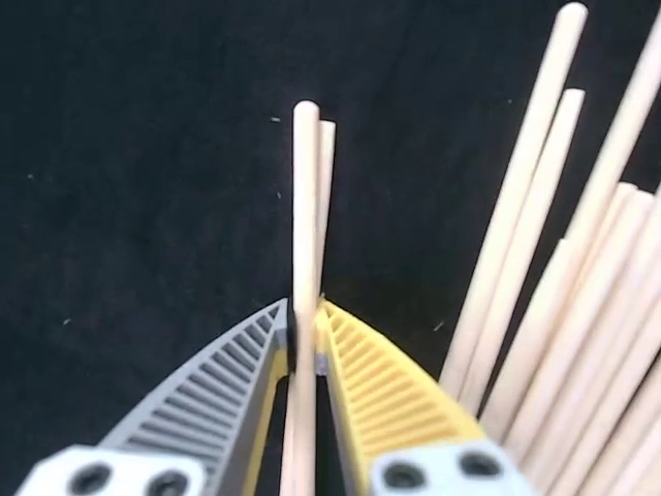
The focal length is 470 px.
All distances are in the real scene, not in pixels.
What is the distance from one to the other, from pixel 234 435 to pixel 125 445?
19 mm

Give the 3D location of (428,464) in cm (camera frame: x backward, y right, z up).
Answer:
(-7.6, 1.7, -3.6)

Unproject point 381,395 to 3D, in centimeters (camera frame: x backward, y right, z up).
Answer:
(-9.7, 1.3, -3.1)

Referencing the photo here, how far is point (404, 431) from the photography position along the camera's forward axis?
3.45 inches

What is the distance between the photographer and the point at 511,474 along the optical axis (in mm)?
74

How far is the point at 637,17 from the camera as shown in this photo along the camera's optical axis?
0.12 m

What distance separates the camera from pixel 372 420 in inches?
3.60

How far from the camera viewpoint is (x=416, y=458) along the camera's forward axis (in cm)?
7.7

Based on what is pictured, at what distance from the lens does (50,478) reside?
0.07 metres

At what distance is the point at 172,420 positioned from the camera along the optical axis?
88 mm

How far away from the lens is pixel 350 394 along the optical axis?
98mm

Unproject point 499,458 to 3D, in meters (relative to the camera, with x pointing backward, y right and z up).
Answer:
(-0.077, 0.030, -0.035)

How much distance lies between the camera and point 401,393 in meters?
0.10
